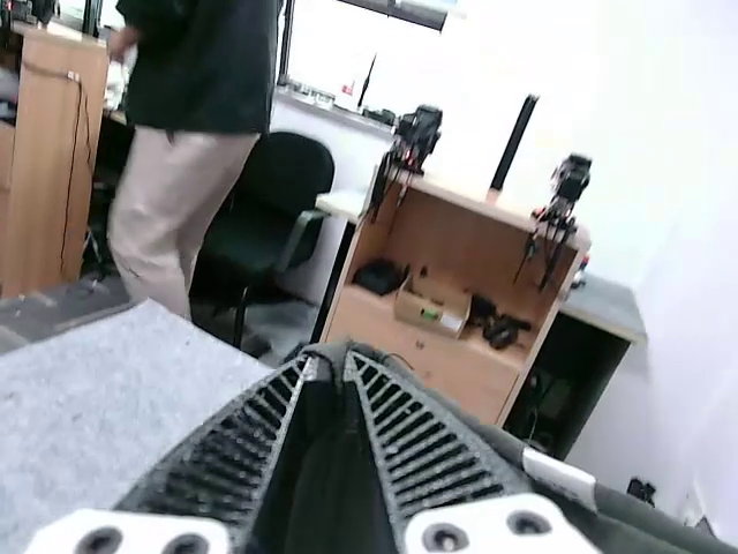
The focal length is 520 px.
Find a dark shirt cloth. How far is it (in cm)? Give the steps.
Position in the image: (203, 72)
Edges: (135, 66), (275, 66)
Size in pixels = 275 − 135 = 140 px
True size ≈ 32.7 cm
Distance = focal length × true size / size in pixels = 520 × 32.7 / 140 = 121.5 cm
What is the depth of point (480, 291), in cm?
155.9
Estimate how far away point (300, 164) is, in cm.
216.8
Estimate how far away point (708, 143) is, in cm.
157.1
